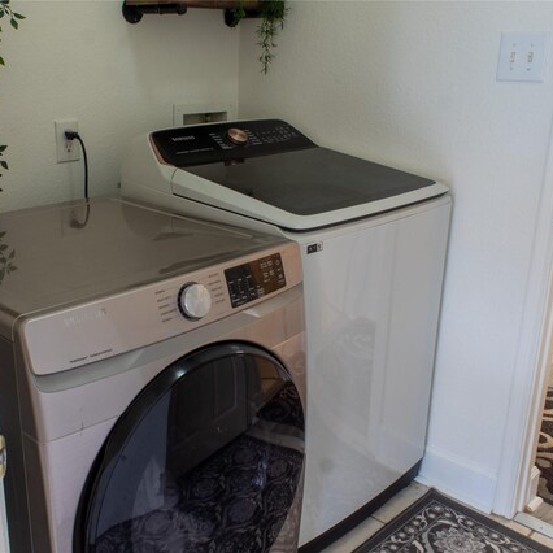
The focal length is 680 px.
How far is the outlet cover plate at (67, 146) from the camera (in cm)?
172.6
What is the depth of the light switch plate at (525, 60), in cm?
154.2
